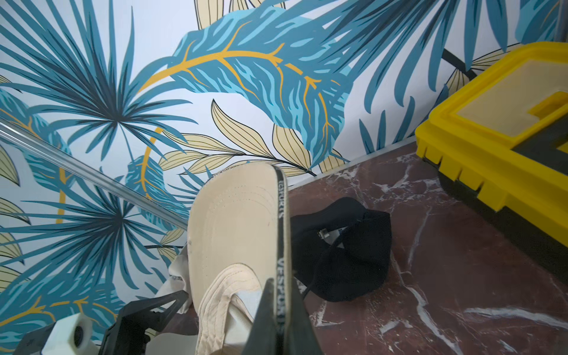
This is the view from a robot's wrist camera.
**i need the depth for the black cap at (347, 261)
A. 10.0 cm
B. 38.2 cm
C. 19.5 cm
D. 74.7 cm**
B

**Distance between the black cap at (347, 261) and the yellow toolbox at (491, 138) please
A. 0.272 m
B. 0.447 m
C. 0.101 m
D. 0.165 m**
A

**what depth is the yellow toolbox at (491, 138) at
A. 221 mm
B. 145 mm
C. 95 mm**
A

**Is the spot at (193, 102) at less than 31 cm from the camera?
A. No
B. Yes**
A

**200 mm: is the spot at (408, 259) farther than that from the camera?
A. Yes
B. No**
A

